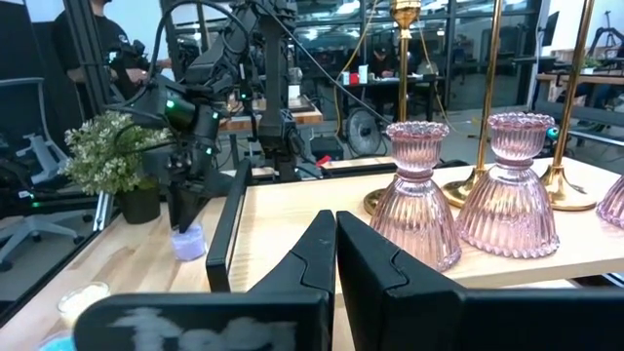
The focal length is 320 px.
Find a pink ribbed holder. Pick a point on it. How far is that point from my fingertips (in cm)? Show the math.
Where the fingertips would meet: pixel (341, 227), depth ≈ 10.9 cm
Pink ribbed holder: pixel (505, 218), depth ≈ 21.7 cm
Ahead = object depth − fingertip depth = 21.7 − 10.9 = 10.8 cm
Right of the fingertips ≈ 12.4 cm
Down from the fingertips ≈ 1.3 cm
Total distance = √(ahead² + right² + down²) = √(10.8² + 12.4² + 1.3²) = 16.5 cm
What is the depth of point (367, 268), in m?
0.071
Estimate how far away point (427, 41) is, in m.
4.804
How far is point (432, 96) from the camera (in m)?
4.551
